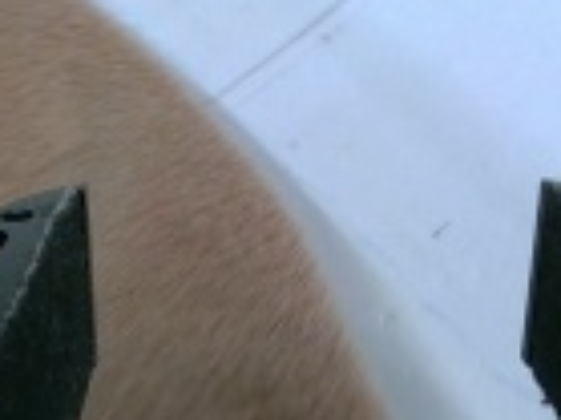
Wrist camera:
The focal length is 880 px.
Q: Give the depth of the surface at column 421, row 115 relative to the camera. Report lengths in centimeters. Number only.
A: 19.5
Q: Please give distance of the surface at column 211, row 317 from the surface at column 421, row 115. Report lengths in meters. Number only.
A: 0.066
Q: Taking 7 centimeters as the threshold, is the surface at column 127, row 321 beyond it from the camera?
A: yes
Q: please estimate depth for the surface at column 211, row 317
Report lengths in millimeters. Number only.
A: 168
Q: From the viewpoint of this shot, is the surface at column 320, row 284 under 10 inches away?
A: yes
